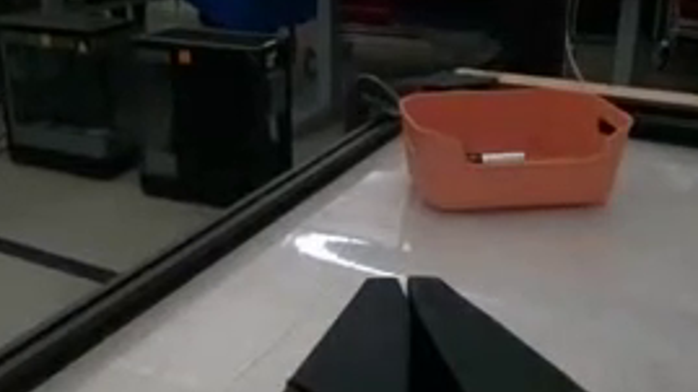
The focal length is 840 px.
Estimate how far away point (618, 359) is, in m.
0.418
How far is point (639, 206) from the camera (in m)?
0.597
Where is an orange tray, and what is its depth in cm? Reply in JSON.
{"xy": [515, 138], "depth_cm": 65.7}
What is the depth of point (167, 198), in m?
2.796
